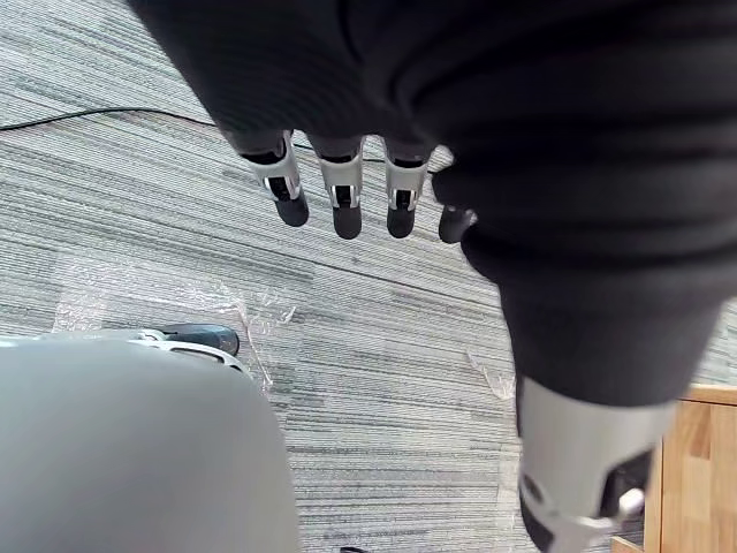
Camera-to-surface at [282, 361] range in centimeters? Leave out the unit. 57
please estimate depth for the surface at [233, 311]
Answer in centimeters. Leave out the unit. 55
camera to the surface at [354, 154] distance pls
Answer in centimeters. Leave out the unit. 15
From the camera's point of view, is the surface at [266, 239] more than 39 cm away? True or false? True.
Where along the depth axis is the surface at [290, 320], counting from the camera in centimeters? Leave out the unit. 57
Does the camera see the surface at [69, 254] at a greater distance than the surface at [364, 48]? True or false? True.
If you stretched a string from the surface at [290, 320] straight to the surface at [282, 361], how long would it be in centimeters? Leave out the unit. 7
